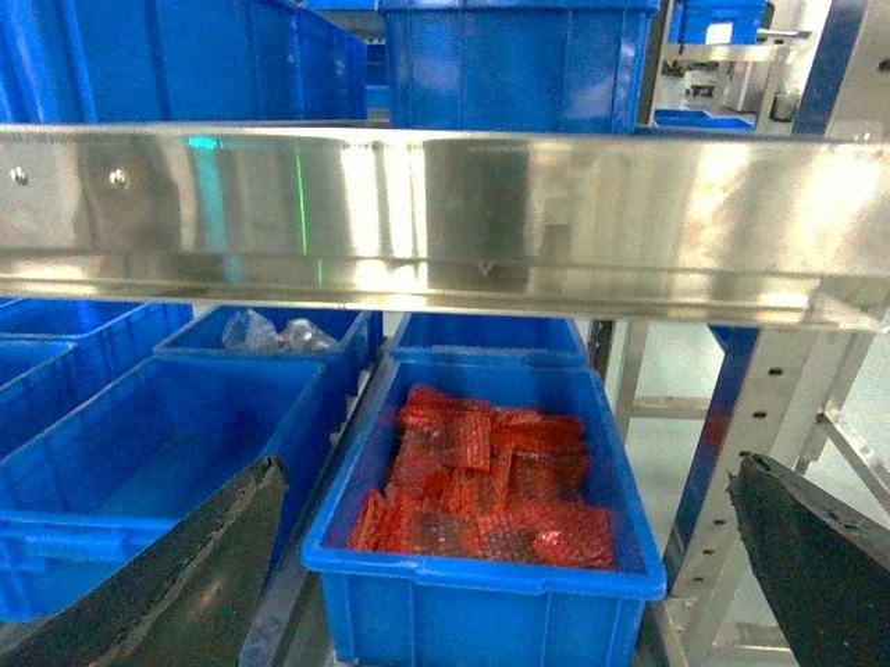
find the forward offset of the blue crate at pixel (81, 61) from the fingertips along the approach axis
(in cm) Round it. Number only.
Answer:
34
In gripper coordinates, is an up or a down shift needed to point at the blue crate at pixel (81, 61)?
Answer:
up
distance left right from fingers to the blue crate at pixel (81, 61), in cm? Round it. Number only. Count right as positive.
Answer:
-26
